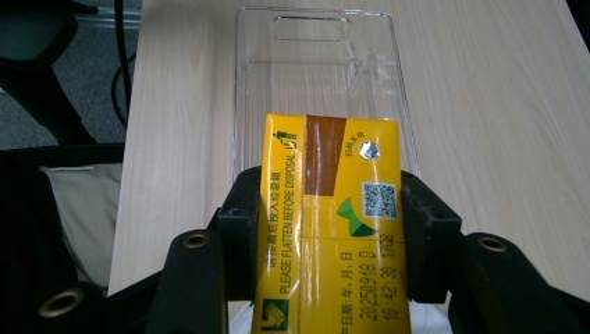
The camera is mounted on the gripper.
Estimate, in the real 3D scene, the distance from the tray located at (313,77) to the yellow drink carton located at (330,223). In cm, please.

32.1 cm.

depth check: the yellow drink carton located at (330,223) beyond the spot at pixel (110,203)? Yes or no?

No.

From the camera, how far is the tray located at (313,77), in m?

0.366 m.

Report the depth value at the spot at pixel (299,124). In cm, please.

7.7 cm.

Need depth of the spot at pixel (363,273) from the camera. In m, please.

0.067 m.

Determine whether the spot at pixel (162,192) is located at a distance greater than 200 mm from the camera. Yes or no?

Yes.

